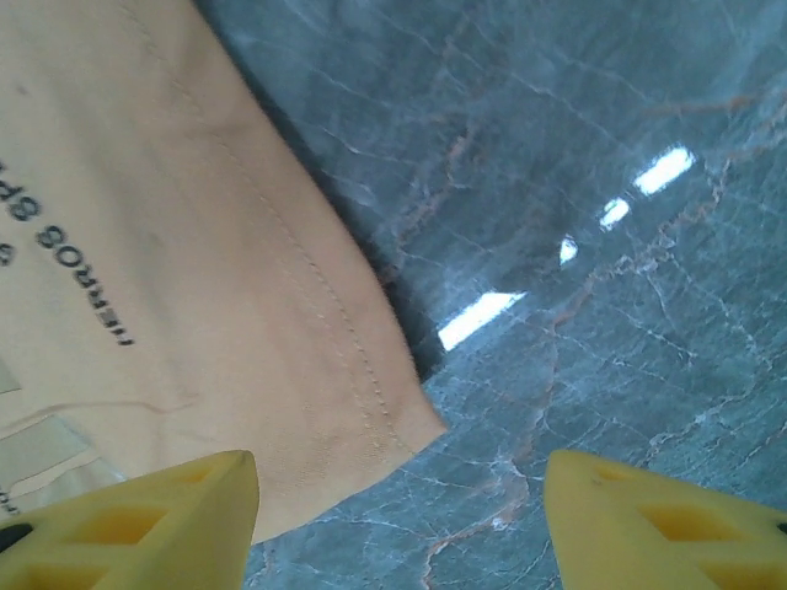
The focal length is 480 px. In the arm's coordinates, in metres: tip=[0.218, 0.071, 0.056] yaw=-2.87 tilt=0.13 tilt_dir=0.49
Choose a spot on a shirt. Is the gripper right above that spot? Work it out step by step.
Shirt: pixel (186, 246)
Spot straight below the gripper: (419, 344)
Error right in the picture: about -0.061 m
Error up in the picture: about 0.027 m
Picture right, in the arm's axes = (cos(yaw), sin(yaw)) = (cos(-2.87), sin(-2.87)) = (-0.963, -0.268)
Picture up, in the arm's axes = (-sin(yaw), cos(yaw)) = (0.268, -0.963)
Move = error right * picture right + error up * picture up = -0.061 * (-0.963, -0.268) + 0.027 * (0.268, -0.963) = (0.066, -0.010) m
Target = tip + move = (0.218, 0.071) + (0.066, -0.010) = (0.284, 0.061) m
Distance to move = sqrt(0.066^2 + (-0.010)^2) = 0.067 m
Lined up (within 0.02 m)? 0.067 >= 0.02, so no
